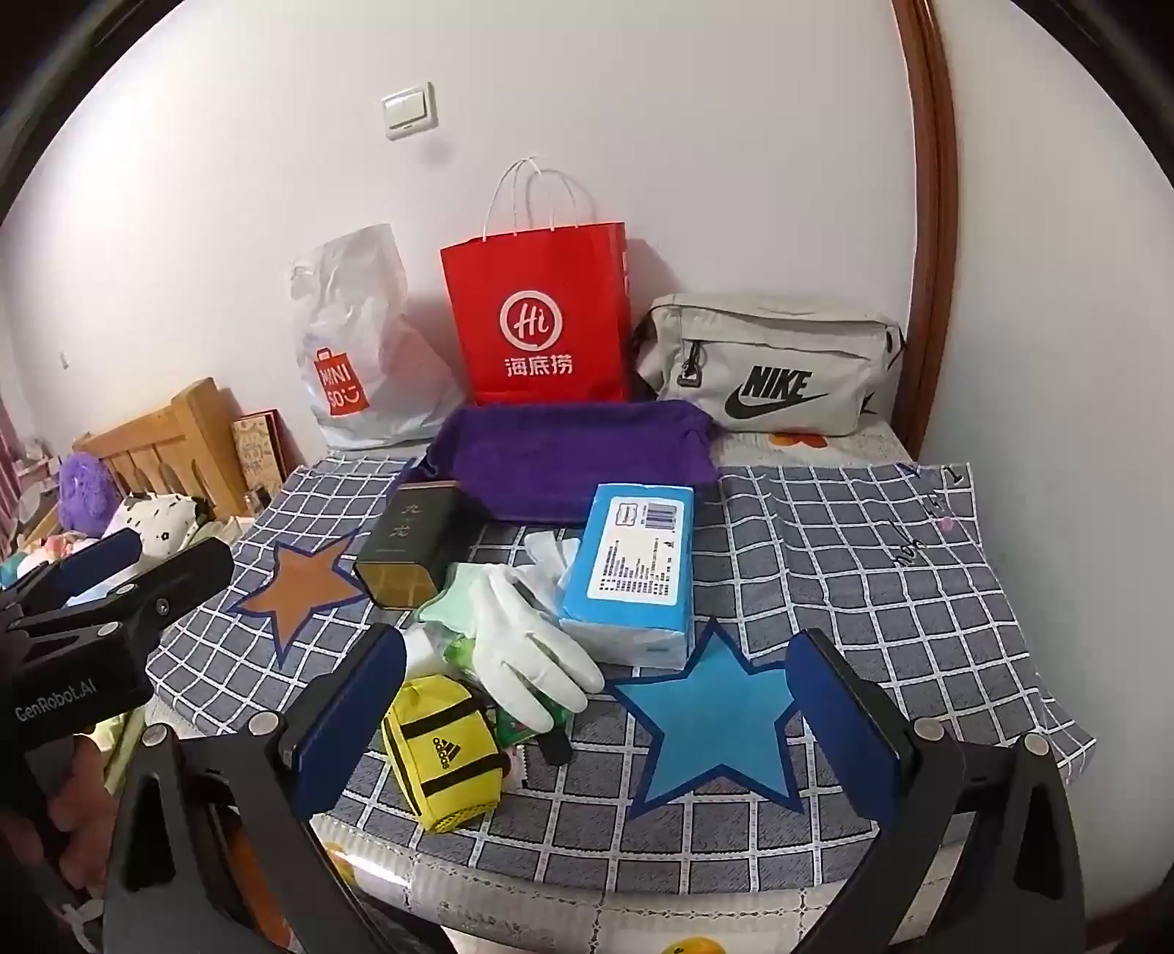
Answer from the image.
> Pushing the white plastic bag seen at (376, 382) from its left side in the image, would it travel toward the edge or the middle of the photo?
the middle
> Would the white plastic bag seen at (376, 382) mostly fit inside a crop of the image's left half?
yes
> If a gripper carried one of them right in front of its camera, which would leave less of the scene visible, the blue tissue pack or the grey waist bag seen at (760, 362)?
the grey waist bag
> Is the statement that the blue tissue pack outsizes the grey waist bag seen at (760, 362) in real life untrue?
yes
